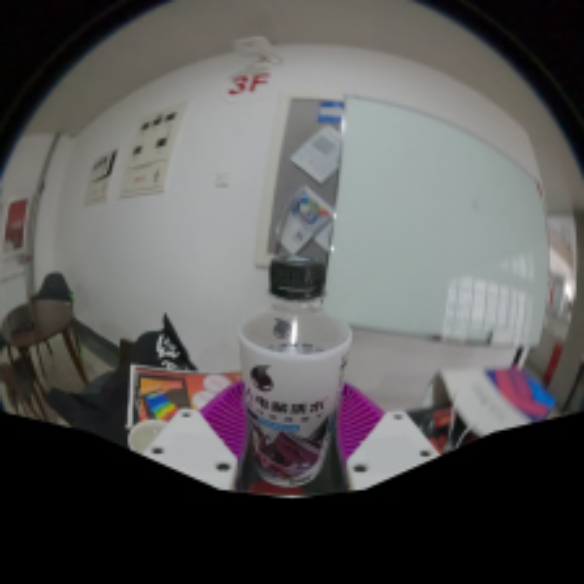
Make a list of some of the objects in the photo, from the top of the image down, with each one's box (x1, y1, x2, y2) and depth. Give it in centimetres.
- grey bulletin board: [256, 96, 344, 266]; 99.9 cm
- glass whiteboard: [326, 99, 548, 344]; 63.1 cm
- beige cup: [128, 420, 167, 454]; 20.6 cm

